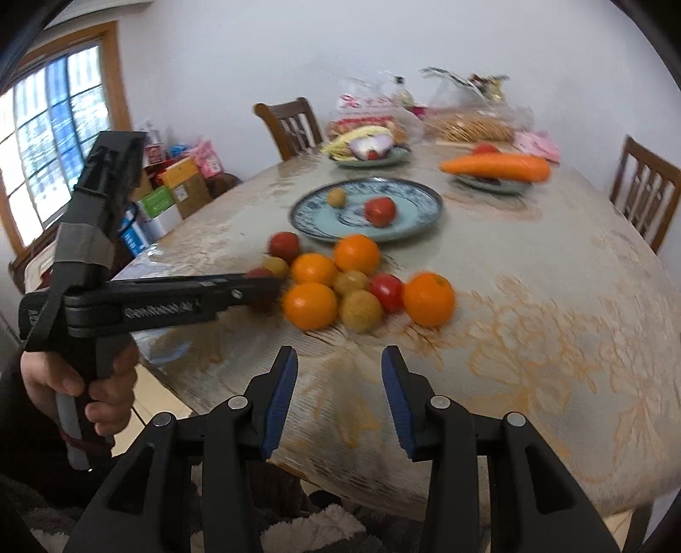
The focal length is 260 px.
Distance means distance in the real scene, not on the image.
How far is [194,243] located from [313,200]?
17.8cm

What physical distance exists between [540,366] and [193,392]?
22.8cm

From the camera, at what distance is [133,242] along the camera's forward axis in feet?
3.750

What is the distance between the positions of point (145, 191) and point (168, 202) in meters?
0.202

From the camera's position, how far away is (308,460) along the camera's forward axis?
0.110 m

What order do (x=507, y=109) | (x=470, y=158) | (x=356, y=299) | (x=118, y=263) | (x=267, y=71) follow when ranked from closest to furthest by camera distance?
(x=356, y=299) → (x=470, y=158) → (x=507, y=109) → (x=267, y=71) → (x=118, y=263)

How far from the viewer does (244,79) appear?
113.4cm

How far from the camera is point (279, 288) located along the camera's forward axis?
0.184 metres

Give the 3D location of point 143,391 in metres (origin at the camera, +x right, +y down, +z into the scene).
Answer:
(-0.913, 0.487, 0.881)

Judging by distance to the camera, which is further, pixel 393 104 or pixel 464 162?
pixel 393 104

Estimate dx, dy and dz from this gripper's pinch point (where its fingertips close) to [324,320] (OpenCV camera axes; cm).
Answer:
(-1.2, -1.5, 3.4)

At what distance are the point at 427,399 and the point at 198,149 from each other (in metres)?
2.029

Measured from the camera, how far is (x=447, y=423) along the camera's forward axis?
66 millimetres

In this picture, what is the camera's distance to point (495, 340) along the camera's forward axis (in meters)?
0.147

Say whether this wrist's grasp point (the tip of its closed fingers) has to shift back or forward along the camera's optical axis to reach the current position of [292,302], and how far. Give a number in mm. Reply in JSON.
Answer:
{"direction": "forward", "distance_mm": 35}

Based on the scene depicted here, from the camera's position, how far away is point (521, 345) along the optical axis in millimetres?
140

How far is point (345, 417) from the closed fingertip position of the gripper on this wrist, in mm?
34

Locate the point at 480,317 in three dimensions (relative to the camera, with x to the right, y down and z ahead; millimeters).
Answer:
(98, 22, 164)

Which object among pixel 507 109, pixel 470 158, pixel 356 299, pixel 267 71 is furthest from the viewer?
pixel 267 71

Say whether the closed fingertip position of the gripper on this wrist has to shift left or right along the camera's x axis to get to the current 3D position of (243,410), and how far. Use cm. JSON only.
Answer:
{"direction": "left", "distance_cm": 3.1}

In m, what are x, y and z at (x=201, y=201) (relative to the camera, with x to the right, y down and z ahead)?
(-0.984, -0.594, 1.598)

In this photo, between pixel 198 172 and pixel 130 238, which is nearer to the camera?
pixel 130 238

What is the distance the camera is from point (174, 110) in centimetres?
137.3

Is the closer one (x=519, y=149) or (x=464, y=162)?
(x=464, y=162)

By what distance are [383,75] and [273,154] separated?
93.5cm

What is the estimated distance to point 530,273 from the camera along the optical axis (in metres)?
0.188

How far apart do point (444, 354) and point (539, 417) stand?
73mm
